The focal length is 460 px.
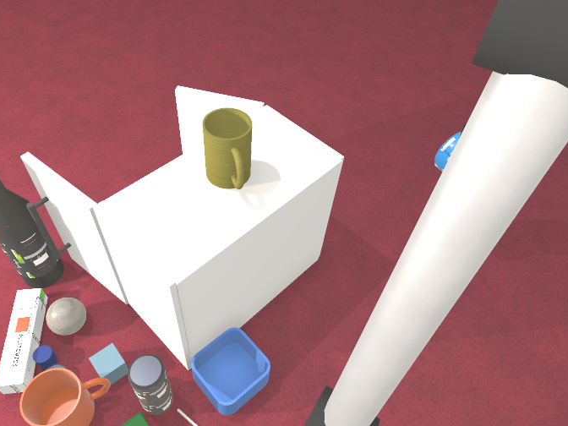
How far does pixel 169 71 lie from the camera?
1362 millimetres

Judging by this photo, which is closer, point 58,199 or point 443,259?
point 443,259

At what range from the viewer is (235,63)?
1412 mm

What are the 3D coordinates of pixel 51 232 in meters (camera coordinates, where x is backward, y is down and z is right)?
(-0.965, 0.043, -0.497)

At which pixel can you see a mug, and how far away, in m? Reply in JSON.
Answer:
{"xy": [227, 149], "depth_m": 0.631}

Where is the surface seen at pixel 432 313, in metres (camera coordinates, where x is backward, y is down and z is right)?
(-0.381, 0.082, 0.121)

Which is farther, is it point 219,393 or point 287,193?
point 219,393

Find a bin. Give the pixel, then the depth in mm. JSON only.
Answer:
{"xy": [230, 370], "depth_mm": 809}

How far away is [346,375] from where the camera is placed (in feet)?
1.650

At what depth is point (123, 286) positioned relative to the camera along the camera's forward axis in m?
0.818

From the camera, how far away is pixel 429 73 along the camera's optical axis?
1.457 m

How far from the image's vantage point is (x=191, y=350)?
2.465ft

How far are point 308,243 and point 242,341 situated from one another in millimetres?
216

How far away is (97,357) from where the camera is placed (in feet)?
2.502

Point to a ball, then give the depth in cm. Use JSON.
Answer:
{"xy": [66, 316], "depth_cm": 78.5}

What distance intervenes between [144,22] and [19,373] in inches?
47.22

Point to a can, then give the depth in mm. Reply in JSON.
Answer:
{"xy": [150, 384], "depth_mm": 655}

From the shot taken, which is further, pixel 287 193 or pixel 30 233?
pixel 30 233

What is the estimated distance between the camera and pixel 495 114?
0.892 ft

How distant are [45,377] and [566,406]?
2.892 ft

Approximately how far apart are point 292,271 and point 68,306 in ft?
1.354
